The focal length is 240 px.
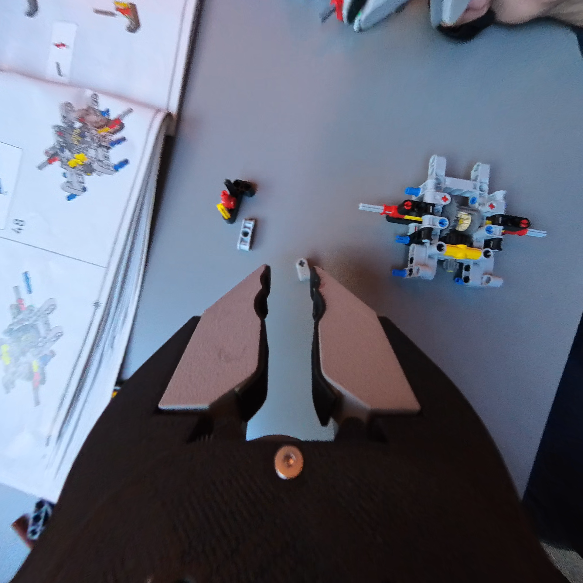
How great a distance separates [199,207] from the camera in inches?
7.11

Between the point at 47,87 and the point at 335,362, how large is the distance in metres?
0.249

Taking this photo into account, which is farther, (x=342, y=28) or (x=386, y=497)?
(x=342, y=28)

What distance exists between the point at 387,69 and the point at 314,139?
3.26 inches

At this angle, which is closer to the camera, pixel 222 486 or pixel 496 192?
pixel 222 486

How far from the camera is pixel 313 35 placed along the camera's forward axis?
0.192 meters

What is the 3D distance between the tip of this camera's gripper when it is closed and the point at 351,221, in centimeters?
6.7

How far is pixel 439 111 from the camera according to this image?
0.191m

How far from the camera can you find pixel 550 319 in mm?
183

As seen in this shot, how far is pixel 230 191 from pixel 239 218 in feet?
0.070

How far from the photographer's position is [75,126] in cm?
16.2

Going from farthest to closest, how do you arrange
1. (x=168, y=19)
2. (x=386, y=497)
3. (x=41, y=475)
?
1. (x=168, y=19)
2. (x=41, y=475)
3. (x=386, y=497)

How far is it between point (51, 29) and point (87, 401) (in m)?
0.270

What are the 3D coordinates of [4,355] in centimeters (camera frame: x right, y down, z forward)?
(-19.2, 4.3, 16.3)

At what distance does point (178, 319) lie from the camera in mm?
175

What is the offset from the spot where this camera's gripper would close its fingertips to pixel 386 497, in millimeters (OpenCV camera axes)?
(18, 53, -107)

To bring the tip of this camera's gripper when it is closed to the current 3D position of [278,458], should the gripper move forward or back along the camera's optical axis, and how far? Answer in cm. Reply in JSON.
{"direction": "back", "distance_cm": 10.1}

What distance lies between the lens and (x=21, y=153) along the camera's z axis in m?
0.162

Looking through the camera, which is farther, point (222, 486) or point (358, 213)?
point (358, 213)

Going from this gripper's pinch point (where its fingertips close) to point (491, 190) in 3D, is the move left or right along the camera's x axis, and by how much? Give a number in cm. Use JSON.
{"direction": "right", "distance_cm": 15.4}

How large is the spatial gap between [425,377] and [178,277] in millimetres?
164

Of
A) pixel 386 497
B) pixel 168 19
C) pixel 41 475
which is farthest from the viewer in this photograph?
pixel 168 19

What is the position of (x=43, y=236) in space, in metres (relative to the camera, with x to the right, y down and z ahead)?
(-0.167, -0.037, 0.165)

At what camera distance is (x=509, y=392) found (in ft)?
0.586

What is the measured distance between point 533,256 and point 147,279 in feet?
0.949

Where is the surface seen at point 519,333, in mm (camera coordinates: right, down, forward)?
(170, 31, 182)

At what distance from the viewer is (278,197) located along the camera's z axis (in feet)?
0.601
